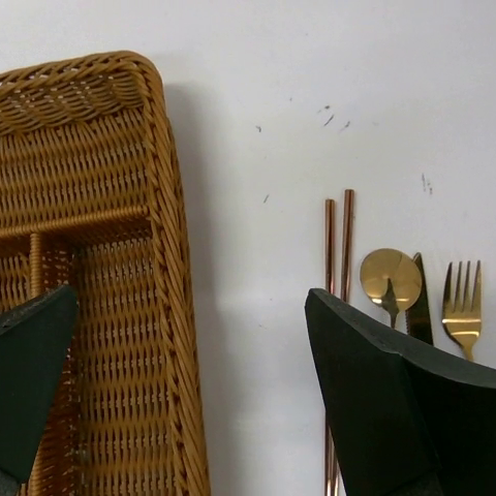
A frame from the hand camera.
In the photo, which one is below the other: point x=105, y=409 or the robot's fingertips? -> point x=105, y=409
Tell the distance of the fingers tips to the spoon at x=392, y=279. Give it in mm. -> 192 mm
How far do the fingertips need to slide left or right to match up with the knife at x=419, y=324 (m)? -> right by 0.15 m
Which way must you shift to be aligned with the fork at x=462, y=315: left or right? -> right
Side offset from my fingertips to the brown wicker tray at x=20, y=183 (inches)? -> left by 6 in
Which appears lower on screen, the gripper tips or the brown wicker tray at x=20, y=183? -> the gripper tips
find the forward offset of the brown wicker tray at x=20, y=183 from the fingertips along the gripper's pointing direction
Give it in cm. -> 19 cm
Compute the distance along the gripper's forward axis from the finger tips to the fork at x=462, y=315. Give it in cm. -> 6 cm
